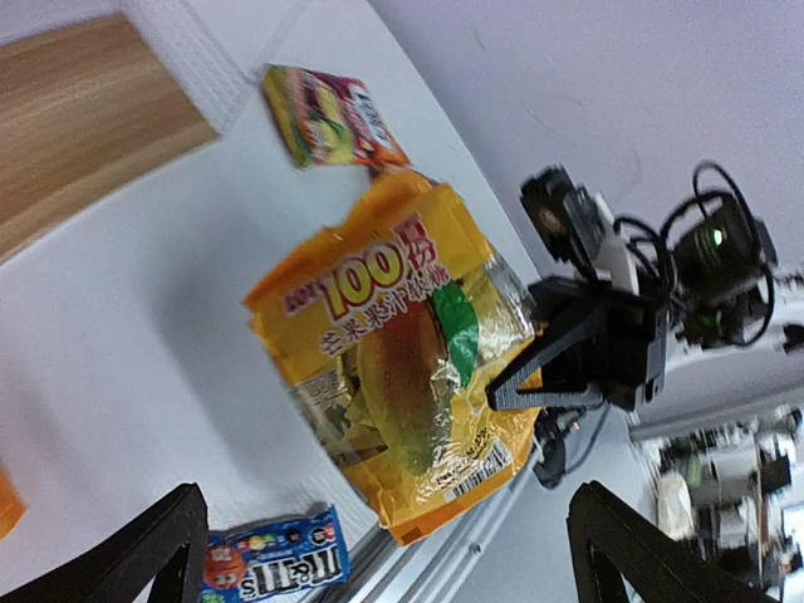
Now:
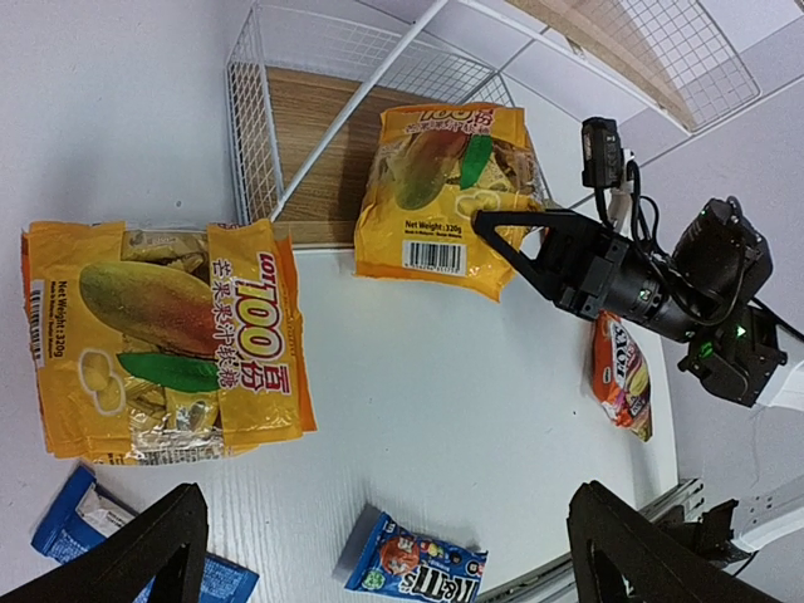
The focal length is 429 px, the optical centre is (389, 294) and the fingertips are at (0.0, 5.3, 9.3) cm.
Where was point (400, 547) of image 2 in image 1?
[216, 560]
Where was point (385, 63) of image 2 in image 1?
out of view
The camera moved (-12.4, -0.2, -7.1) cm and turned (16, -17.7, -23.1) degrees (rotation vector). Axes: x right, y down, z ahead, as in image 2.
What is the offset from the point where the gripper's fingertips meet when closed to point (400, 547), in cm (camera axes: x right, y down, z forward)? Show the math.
Match in image 1: (216, 560)
Lens distortion: too large to triangulate
Depth: about 28.0 cm
Right of the camera: about 0.8 cm
Down from the camera: about 18.7 cm
Offset = (right, down, depth) - fingertips = (0.8, 18.7, 28.0) - (0.0, 5.3, 9.3) = (0.8, 13.4, 18.7) cm
Between the fingers? no
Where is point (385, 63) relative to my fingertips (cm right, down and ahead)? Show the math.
Match in image 1: out of view, so can't triangulate
Depth: about 15.6 cm
Right of the camera: about -0.2 cm
Down from the camera: about -9.3 cm
Offset = (right, down, depth) - fingertips = (-0.2, -9.3, 15.6) - (0.0, 5.3, 9.3) = (-0.2, -14.6, 6.3) cm
Between the fingers? no
